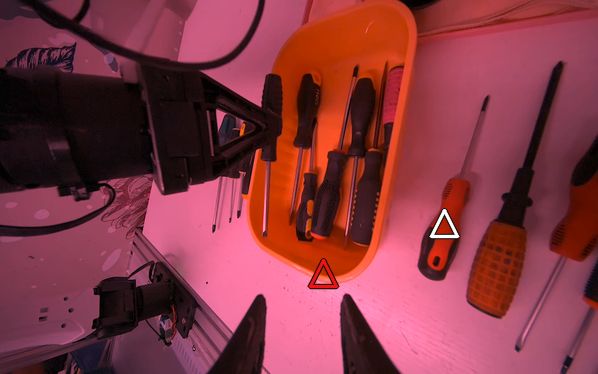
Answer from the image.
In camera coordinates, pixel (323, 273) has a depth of 19.0 centimetres.
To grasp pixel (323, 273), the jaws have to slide right.
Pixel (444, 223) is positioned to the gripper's right.
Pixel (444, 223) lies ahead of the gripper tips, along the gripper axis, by 8.4 centimetres.
